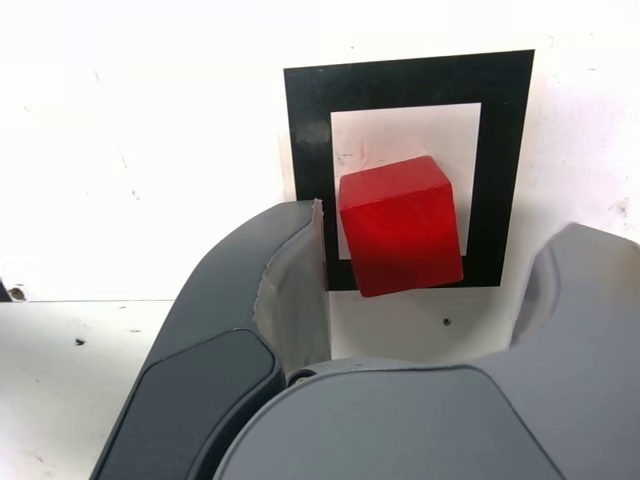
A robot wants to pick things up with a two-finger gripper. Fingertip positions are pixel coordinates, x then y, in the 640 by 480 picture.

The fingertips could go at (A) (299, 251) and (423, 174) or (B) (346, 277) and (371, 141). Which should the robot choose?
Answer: B

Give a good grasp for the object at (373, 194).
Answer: [[324, 229], [468, 198]]

